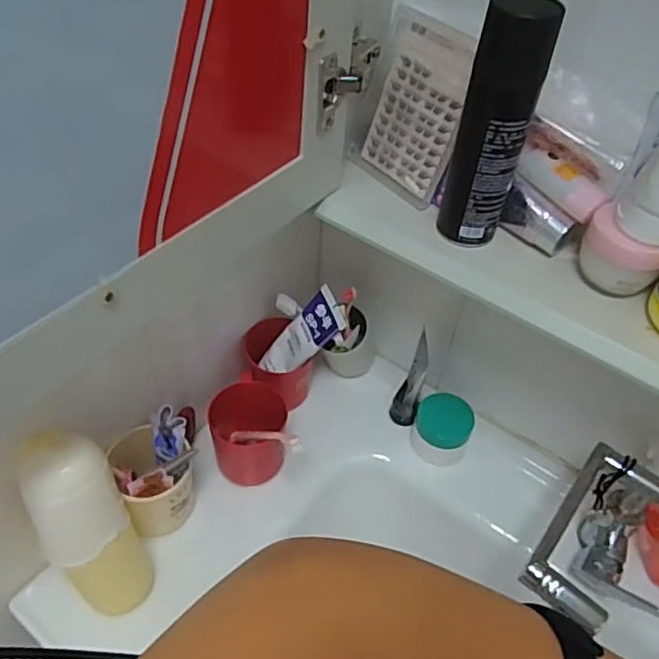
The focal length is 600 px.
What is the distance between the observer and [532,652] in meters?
0.248

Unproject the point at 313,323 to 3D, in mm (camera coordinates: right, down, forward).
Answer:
(-18, -8, 697)

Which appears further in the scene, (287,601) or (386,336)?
(386,336)

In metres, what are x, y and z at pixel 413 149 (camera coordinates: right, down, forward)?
(0.076, -0.162, 0.541)

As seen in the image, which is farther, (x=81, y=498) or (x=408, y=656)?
(x=81, y=498)

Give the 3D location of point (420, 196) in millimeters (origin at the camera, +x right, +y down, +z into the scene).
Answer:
(81, -118, 537)

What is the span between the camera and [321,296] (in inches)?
27.20

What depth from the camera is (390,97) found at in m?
0.547

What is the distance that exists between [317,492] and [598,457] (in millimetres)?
310

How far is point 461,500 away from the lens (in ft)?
2.347

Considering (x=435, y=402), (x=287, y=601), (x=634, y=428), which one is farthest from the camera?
(x=435, y=402)

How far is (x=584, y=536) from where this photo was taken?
67.0 centimetres

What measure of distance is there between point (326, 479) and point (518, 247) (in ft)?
1.179

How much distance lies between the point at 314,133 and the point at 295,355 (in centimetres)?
31.2

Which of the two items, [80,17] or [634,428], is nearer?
[80,17]

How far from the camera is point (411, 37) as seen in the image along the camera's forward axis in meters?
0.519

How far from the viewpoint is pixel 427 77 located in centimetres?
51.7

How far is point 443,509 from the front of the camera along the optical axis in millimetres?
707

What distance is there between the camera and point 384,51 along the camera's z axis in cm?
53.7

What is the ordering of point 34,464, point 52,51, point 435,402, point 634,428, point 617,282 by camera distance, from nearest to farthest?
point 617,282, point 34,464, point 52,51, point 634,428, point 435,402

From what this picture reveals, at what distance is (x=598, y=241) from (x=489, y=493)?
372mm

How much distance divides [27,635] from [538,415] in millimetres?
599

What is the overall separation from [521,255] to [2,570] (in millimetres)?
605
